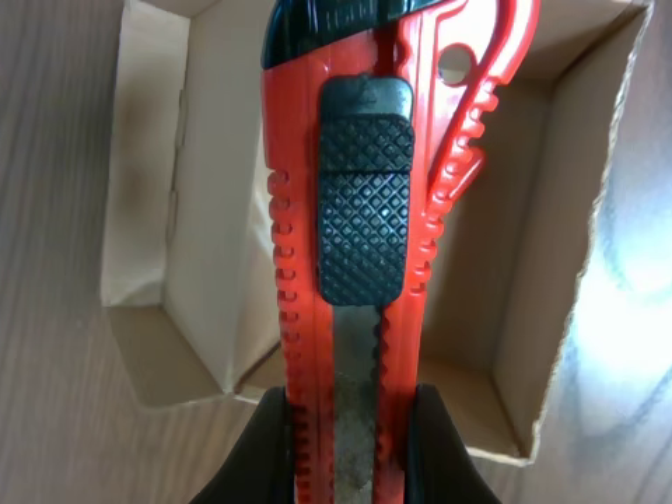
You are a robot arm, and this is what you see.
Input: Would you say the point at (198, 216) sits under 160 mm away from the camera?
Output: no
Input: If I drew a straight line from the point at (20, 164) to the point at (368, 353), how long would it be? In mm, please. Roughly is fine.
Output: 357
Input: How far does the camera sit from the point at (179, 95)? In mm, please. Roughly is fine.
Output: 305
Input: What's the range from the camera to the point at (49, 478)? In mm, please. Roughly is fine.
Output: 363
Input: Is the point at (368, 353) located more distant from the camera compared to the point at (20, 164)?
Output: no
